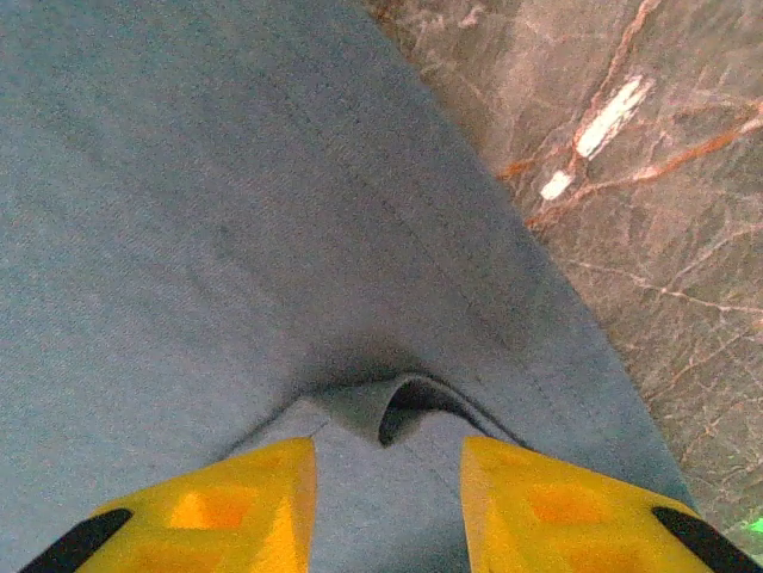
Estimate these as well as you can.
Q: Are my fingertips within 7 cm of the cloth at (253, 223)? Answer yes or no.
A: yes
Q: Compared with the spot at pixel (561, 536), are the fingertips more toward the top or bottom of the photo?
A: top
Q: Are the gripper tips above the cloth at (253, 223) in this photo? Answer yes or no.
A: no
